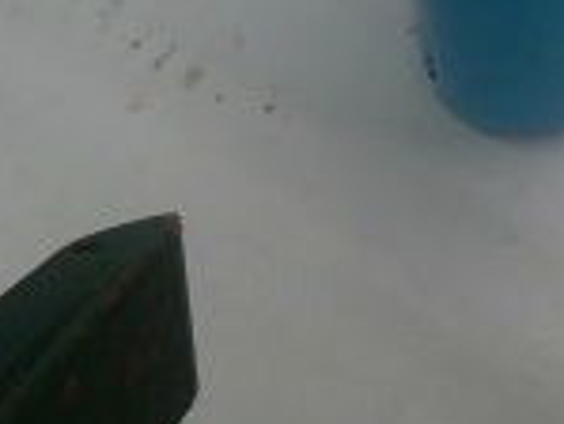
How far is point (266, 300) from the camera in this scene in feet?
0.684

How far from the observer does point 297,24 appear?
0.231 m

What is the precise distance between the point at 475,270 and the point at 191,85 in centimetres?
9.4

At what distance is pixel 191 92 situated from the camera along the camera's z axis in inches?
9.19

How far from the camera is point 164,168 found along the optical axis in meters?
0.229

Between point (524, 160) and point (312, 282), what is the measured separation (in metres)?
0.061

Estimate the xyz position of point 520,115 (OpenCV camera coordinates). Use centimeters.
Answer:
(5.9, -2.4, 19.7)

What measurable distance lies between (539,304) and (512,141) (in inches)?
1.67

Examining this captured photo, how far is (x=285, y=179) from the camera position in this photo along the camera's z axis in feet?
0.710

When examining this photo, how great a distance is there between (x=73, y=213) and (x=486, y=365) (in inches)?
4.56

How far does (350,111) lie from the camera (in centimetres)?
21.7

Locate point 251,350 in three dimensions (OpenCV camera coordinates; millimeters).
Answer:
(-6, 33, 206)

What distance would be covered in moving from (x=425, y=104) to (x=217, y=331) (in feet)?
0.255

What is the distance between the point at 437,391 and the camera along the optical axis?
18.9 centimetres

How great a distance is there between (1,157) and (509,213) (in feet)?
0.456

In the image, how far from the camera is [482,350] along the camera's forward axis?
188 millimetres

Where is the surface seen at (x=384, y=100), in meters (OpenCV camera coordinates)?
(0.027, -0.029, 0.215)

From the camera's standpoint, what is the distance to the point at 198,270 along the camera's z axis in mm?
217
